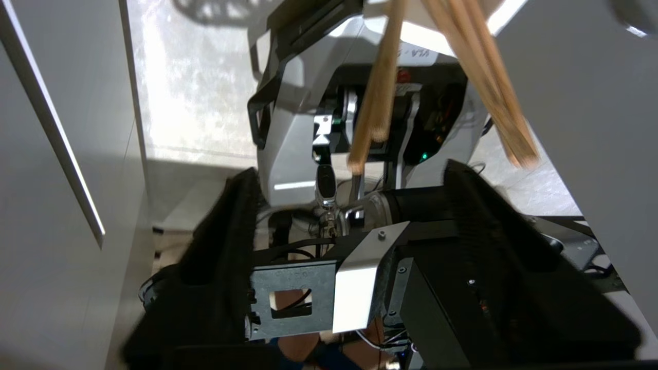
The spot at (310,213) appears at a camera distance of 145 cm.
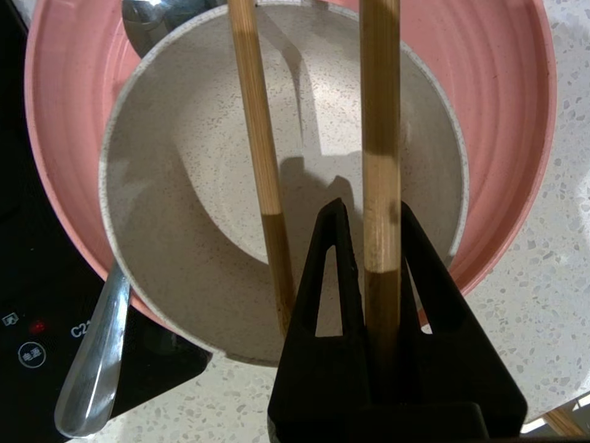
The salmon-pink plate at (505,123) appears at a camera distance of 16 cm.
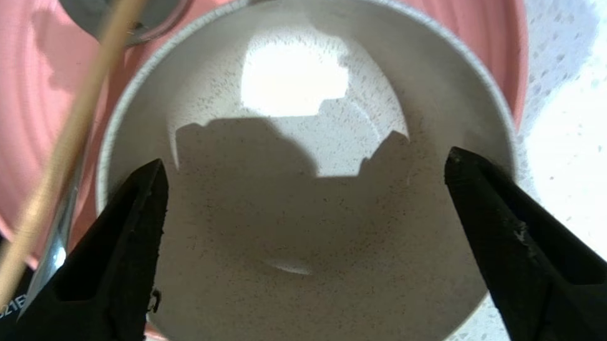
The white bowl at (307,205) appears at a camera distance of 16 cm.
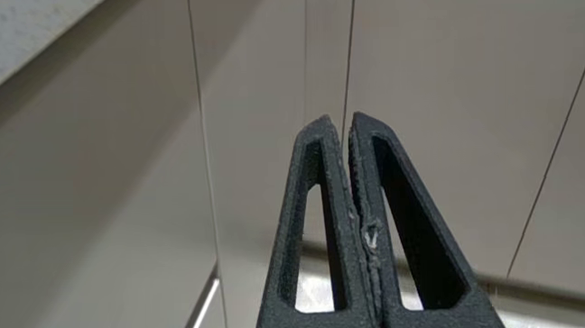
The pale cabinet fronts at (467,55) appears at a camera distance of 80 cm.
